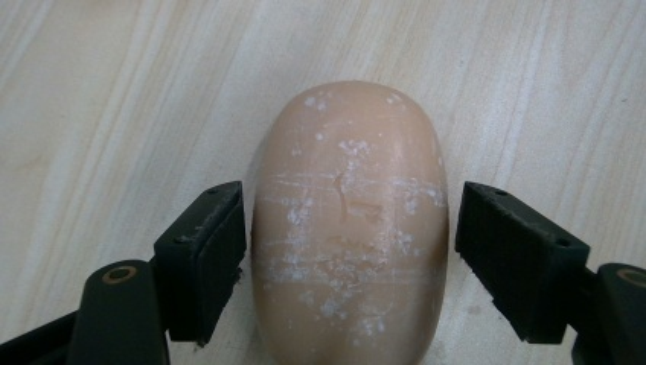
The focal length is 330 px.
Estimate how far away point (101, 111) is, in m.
0.12
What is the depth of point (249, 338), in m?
0.12
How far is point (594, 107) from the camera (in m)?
0.12
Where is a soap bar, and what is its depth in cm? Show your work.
Location: (351, 224)
Edges: (253, 222), (447, 222)
Span in pixels = 447 − 253 = 194 px
True span ≈ 5.1 cm
Depth = focal length × true span / span in pixels = 330 × 5.1 / 194 = 8.7 cm
